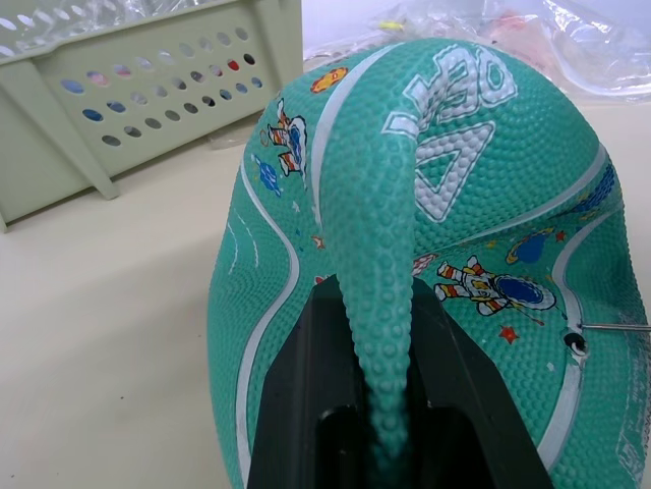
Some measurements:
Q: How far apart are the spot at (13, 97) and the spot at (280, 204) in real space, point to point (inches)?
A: 9 in
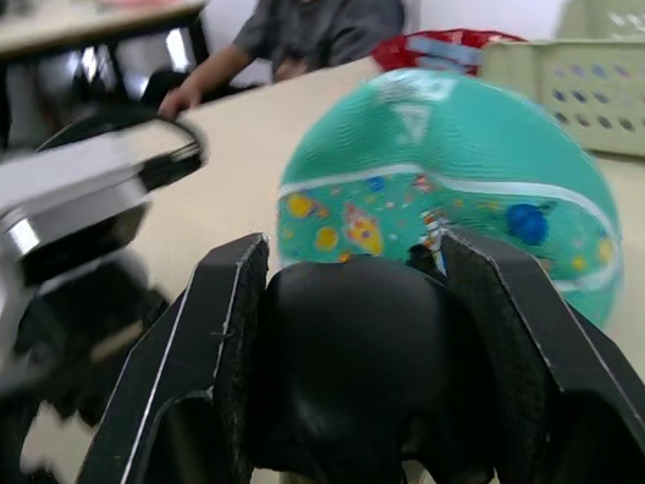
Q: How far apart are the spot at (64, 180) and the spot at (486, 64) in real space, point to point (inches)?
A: 17 in
